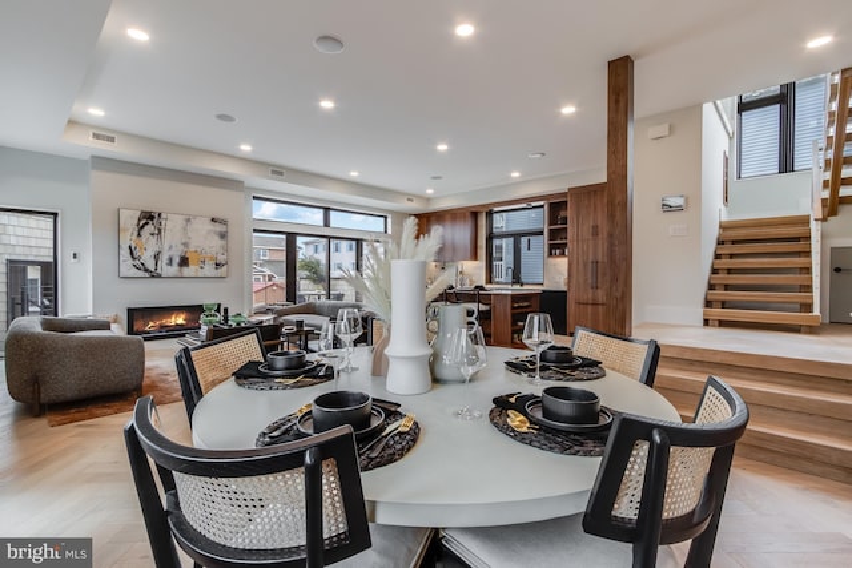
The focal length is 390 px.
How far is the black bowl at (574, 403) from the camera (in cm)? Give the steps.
Edges: (541, 401), (601, 409)
Physical size ≈ 14.8 cm
Size in the image = √((601 - 541)² + (409 - 401)²) = 61 px
Depth = focal length · physical size / size in the image = 390 · 14.8 / 61 = 94.6 cm
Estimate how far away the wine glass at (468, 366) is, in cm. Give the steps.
Edges: (462, 327), (474, 419)
Physical size ≈ 28.4 cm
Size in the image = √((474 - 462)² + (419 - 327)²) = 93 px
Depth = focal length · physical size / size in the image = 390 · 28.4 / 93 = 119.1 cm
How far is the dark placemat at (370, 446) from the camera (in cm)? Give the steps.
Edges: (277, 419), (412, 449)
Physical size ≈ 30.9 cm
Size in the image = √((412 - 277)² + (449 - 419)²) = 138 px
Depth = focal length · physical size / size in the image = 390 · 30.9 / 138 = 87.3 cm
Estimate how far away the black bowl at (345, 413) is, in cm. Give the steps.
Edges: (311, 412), (371, 412)
Physical size ≈ 14.0 cm
Size in the image = 371 - 311 = 60 px
Depth = focal length · physical size / size in the image = 390 · 14.0 / 60 = 91.0 cm
